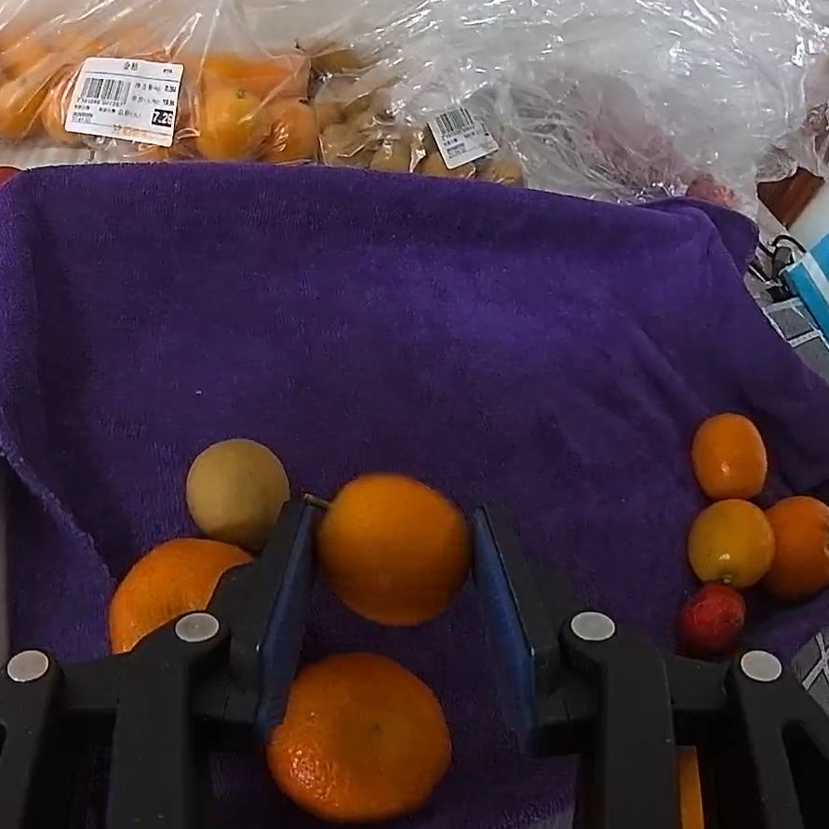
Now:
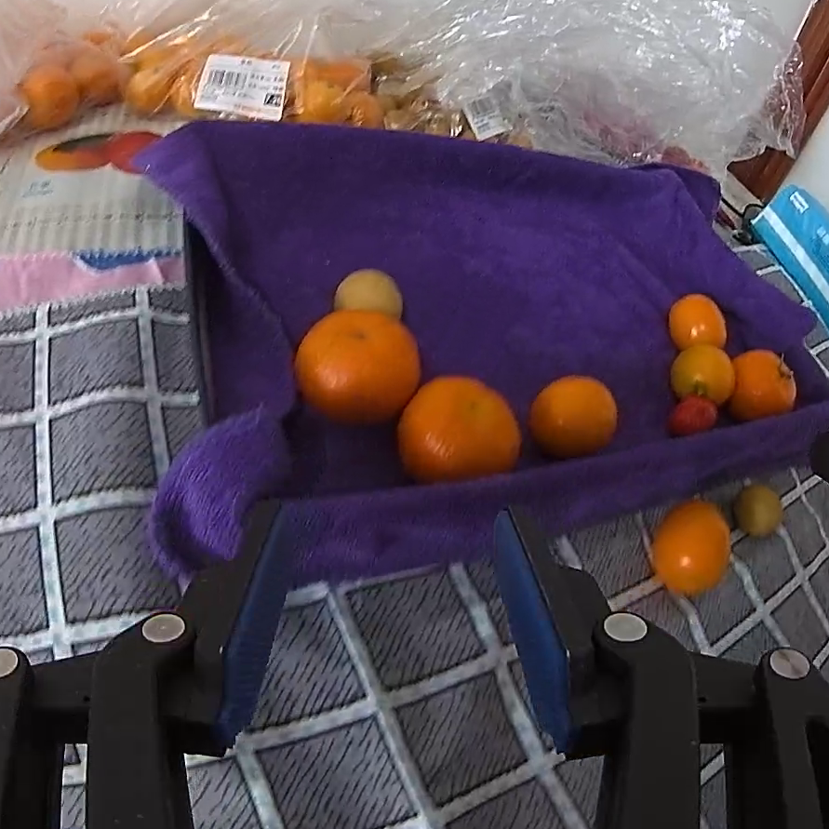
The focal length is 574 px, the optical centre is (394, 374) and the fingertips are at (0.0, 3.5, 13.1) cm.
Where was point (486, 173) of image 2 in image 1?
[454, 224]
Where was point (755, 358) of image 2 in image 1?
[800, 511]
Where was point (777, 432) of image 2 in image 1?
[816, 613]
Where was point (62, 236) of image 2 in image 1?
out of view
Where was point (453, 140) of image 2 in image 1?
[409, 176]
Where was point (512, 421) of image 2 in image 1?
[433, 733]
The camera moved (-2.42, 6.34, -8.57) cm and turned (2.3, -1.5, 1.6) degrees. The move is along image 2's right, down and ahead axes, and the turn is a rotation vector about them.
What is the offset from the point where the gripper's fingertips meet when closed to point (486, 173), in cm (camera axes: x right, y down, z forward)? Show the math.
In image 1: (454, 224)
Lens distortion: too large to triangulate
Depth by eye ≈ 31.4 cm
Right of the camera ≈ 5.3 cm
Down from the camera ≈ -11.6 cm
Offset = (right, down, depth) − fingertips = (5.3, -11.6, 31.4) − (0.0, 3.5, 13.1) = (5.3, -15.1, 18.3) cm
Is that point where the fingertips would close? no
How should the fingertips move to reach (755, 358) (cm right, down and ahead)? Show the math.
In image 1: (800, 511)
Lens distortion: too large to triangulate
Depth by eye ≈ 24.9 cm
Right of the camera ≈ 18.3 cm
Down from the camera ≈ -0.8 cm
Offset = (right, down, depth) − fingertips = (18.3, -0.8, 24.9) − (0.0, 3.5, 13.1) = (18.3, -4.3, 11.8) cm
Is that point where the fingertips would close? no
